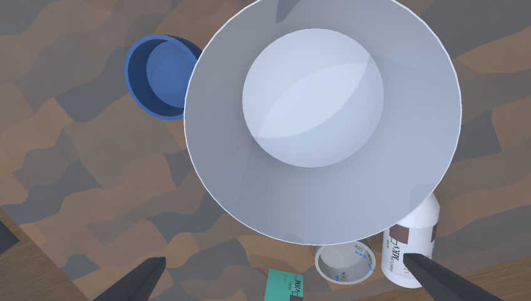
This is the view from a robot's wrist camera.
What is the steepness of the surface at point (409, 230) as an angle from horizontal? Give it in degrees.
20
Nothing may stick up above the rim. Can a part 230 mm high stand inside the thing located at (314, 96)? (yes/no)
No
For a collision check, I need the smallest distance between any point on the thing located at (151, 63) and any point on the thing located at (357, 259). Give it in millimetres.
250
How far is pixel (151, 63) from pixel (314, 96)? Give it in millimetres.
203
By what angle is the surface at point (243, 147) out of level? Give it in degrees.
78
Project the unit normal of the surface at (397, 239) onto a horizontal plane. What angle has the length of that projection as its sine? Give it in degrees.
44
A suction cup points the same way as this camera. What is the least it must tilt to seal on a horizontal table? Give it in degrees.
24
